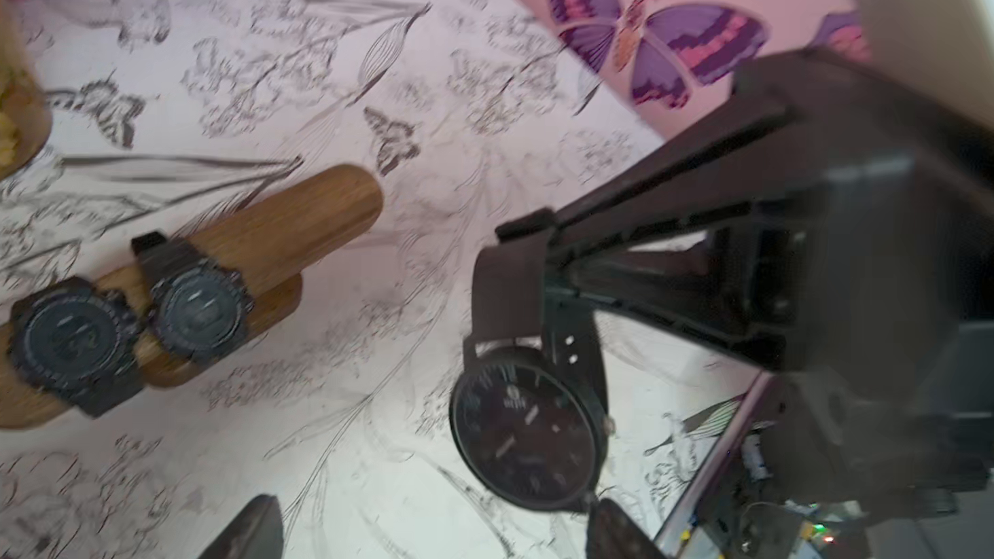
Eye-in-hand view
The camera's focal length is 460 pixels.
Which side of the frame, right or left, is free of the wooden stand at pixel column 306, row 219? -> right
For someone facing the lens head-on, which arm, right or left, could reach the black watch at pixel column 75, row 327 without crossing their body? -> right
